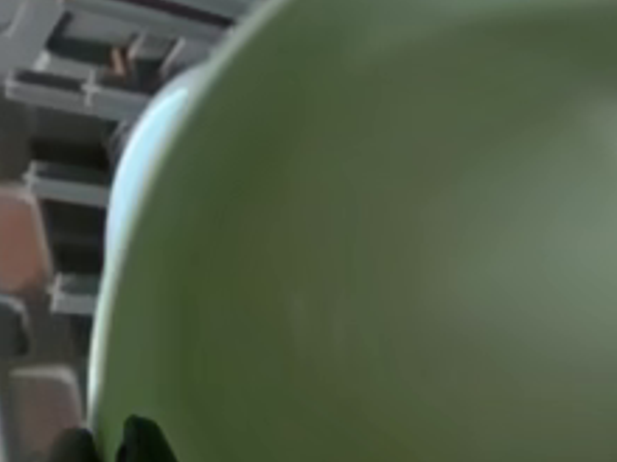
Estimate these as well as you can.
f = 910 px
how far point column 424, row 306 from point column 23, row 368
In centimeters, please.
24.2 centimeters.
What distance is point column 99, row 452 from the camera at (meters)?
0.085 meters.
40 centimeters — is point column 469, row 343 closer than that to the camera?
Yes.
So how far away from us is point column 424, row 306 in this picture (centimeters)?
15.2 centimeters.
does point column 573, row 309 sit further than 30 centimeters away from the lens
No.
